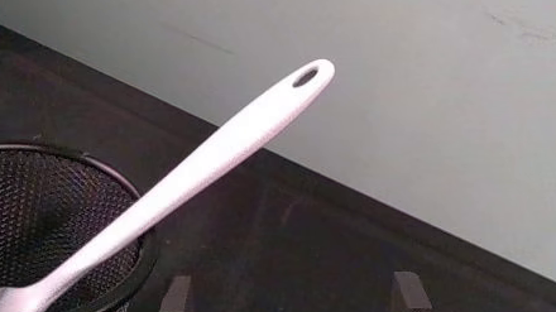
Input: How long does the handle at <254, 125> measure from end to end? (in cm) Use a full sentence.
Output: The span of the handle at <254, 125> along its longest direction is 13 centimetres.
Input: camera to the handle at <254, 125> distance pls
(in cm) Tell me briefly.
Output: The camera depth at the handle at <254, 125> is 17 centimetres.
